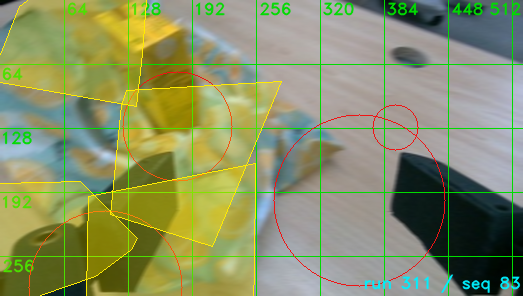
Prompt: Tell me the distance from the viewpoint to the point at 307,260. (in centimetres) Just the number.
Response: 20.4

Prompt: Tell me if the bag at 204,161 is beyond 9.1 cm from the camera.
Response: Yes

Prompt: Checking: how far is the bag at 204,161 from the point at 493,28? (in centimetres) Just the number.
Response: 204.5

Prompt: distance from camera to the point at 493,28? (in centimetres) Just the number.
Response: 153.9

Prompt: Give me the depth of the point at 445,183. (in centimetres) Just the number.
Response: 7.3

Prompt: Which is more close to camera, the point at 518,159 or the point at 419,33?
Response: point at 518,159

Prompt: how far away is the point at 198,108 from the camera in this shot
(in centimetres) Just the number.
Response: 26.0

